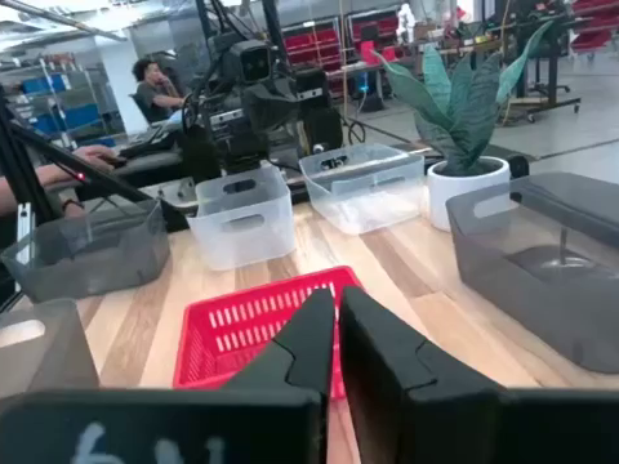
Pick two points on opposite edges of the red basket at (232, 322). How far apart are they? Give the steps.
Real size ≈ 15.2 cm
Opposite edges: (177, 363), (321, 270)
Apparent size = sqrt((321 - 177)^2 + (363 - 270)^2) = 171 px
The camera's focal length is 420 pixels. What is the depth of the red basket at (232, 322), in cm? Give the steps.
Distance = focal length * real size / apparent size = 420 * 15.2 / 171 = 37.3 cm
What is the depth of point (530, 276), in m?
0.317
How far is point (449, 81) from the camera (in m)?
0.535
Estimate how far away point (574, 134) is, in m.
2.830
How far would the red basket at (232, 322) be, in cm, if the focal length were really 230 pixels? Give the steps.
Distance = focal length * real size / apparent size = 230 * 15.2 / 171 = 20.4 cm
